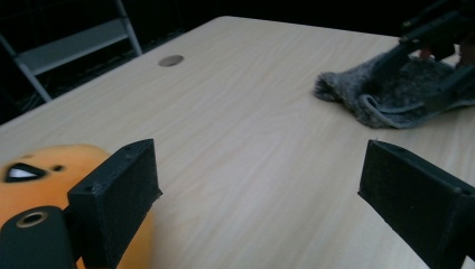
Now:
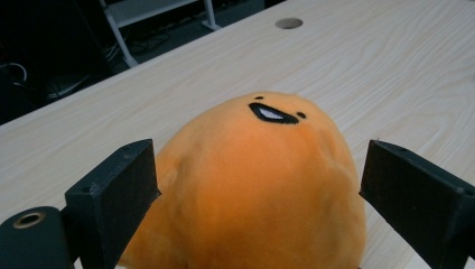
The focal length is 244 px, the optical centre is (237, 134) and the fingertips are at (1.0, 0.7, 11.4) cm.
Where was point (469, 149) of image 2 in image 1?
[292, 158]
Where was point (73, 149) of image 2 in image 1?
out of view
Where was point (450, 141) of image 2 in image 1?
[280, 154]
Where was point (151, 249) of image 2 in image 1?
out of view
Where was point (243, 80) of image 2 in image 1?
[115, 122]
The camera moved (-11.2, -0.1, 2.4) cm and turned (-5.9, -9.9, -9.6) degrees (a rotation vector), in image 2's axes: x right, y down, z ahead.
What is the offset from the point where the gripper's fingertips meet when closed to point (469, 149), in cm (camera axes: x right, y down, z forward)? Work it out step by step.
In image 1: (292, 158)
Lens distortion: small
Corrected for the turn = (292, 158) rotated by (5.9, 9.9, 9.6) degrees = (335, 146)
Shift in x = 335 - 469 = -134 px
Pixels from centre = 335 - 237 = 98 px
Depth = (focal length * move right - pixels from centre * move ahead) / shift = (244 * (-11.2) - 98 * 2.4) / (-134) = (-2732.8 - 235.2) / (-134) = -2968 / (-134) = 22.1 cm
Right of the camera ~ 21.3 cm
Down from the camera ~ 1.4 cm
Offset = (right, down, depth) - fingertips = (21.3, 1.4, 22.1) - (1.0, 0.7, 11.4) = (20.3, 0.7, 10.7) cm
Would the fingertips close on that exact spot? no
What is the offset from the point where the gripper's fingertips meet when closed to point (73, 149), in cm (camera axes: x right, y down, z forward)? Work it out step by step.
In image 1: out of view, so can't triangulate
Depth ~ 28.6 cm
Right of the camera ~ -19.5 cm
Down from the camera ~ 1.8 cm
Offset = (right, down, depth) - fingertips = (-19.5, 1.8, 28.6) - (1.0, 0.7, 11.4) = (-20.5, 1.1, 17.2) cm
Would the fingertips close on that exact spot? no
